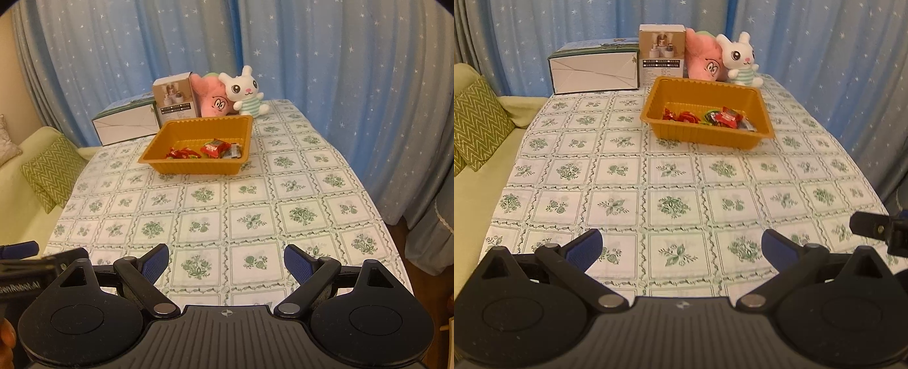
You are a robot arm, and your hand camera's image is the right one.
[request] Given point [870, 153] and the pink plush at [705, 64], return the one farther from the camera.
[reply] point [870, 153]
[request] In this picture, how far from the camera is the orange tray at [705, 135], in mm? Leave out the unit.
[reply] 480
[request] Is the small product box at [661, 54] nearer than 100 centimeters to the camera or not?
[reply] Yes.
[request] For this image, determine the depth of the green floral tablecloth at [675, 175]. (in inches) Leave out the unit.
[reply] 18
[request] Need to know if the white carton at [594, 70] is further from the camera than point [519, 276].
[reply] Yes.
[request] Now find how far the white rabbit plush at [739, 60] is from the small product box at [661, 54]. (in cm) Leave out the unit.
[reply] 23
